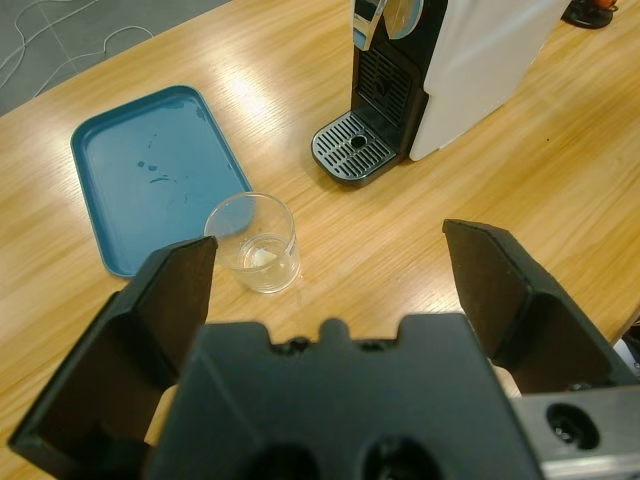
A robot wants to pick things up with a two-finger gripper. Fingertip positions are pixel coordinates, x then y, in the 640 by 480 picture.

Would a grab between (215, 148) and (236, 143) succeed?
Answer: Yes

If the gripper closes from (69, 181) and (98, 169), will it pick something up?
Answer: Yes

